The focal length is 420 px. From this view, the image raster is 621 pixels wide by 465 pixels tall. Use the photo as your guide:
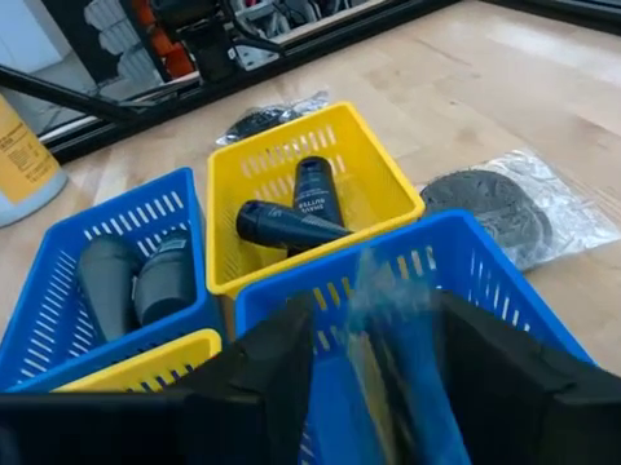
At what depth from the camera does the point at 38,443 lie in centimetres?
3.7

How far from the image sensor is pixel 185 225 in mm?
325

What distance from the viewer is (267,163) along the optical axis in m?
0.32

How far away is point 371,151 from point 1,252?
40.3 cm

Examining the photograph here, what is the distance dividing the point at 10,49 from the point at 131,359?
523.9 cm

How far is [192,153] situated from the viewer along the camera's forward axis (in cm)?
47.5

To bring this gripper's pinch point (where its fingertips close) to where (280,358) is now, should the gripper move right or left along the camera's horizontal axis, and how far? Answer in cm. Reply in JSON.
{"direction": "left", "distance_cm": 2.1}

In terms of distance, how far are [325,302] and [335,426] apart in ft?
0.18

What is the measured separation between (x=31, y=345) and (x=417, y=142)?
0.30 metres

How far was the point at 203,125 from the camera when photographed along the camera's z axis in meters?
0.53

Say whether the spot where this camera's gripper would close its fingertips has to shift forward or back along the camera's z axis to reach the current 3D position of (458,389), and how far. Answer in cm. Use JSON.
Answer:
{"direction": "back", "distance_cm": 2.2}

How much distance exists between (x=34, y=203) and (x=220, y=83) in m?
0.27

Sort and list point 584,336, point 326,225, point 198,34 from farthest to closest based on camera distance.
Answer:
point 198,34, point 326,225, point 584,336

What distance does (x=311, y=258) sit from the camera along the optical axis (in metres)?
0.19

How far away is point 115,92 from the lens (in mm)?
3366

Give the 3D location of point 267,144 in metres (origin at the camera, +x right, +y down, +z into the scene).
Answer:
(-0.032, -0.066, 0.316)

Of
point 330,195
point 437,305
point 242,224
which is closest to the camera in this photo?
point 437,305

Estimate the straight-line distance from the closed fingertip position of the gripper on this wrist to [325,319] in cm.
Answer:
9.9

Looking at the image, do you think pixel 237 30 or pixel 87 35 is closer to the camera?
pixel 237 30

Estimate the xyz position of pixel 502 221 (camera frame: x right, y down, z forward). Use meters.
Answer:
(0.111, -0.006, 0.236)

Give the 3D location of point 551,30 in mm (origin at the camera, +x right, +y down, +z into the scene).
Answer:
(250, -210, 420)

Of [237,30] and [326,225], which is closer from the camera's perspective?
[326,225]

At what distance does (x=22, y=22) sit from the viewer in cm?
413.1

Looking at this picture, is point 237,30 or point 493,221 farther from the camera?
point 237,30

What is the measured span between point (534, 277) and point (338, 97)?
1.034 ft

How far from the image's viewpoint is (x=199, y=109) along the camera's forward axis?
578 mm

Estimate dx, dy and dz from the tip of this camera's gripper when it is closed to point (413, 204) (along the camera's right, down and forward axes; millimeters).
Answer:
(34, -33, 92)
